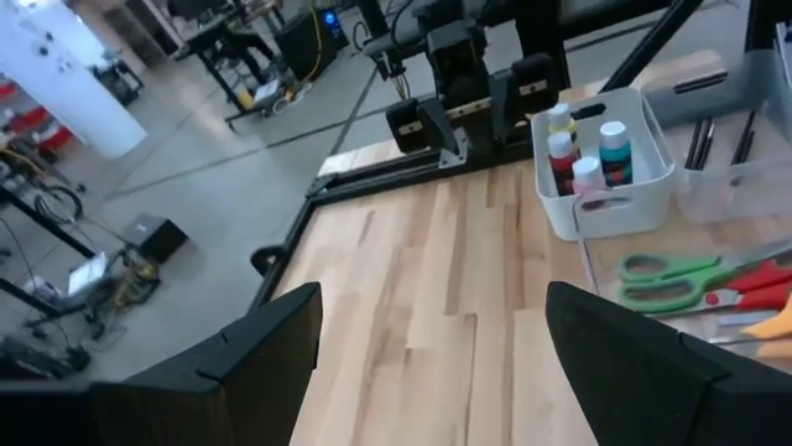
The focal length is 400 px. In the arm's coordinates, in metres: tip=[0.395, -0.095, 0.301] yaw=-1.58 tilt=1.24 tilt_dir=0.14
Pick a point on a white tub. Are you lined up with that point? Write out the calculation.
White tub: pixel (614, 203)
Going straight down, the gripper lands: below the image
Offset right in the image ~ 0.133 m
Offset up in the image ~ 0.274 m
Image right, in the arm's axes = (cos(yaw), sin(yaw)) = (cos(-1.58), sin(-1.58)) = (-0.009, -1.000)
Image up, in the arm's axes = (-sin(yaw), cos(yaw)) = (1.000, -0.009)
Move = offset right * image right + offset up * image up = 0.133 * (-0.009, -1.000) + 0.274 * (1.000, -0.009) = (0.273, -0.135) m
New position = tip + move = (0.395, -0.095) + (0.273, -0.135) = (0.668, -0.230) m
Distance to move = sqrt(0.273**2 + (-0.135)**2) = 0.305 m
Lined up (within 0.02 m)? 0.305 >= 0.02, so no
